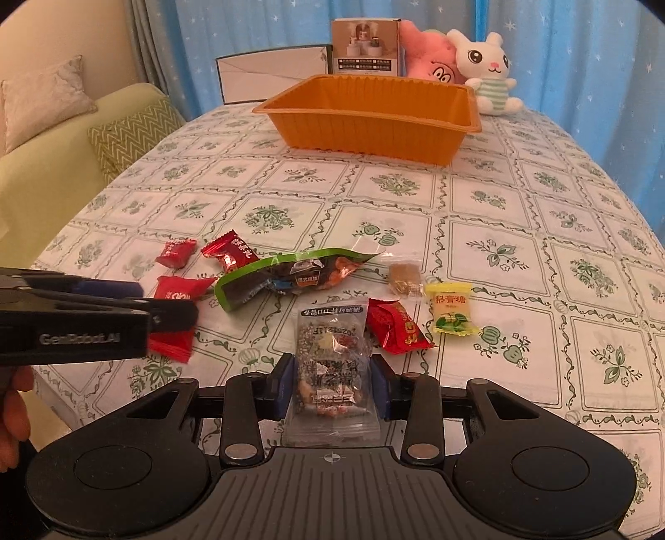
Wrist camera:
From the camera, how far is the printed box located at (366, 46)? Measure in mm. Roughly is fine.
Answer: Around 484 mm.
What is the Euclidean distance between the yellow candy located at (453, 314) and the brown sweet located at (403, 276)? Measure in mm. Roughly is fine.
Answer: Around 45 mm, point to point.
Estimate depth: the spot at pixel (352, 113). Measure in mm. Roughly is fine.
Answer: The spot at pixel (352, 113) sits about 300 mm away.
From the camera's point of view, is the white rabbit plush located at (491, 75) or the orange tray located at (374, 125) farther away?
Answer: The white rabbit plush is further away.
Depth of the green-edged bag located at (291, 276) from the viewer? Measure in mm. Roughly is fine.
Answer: It's roughly 198 mm from the lens.
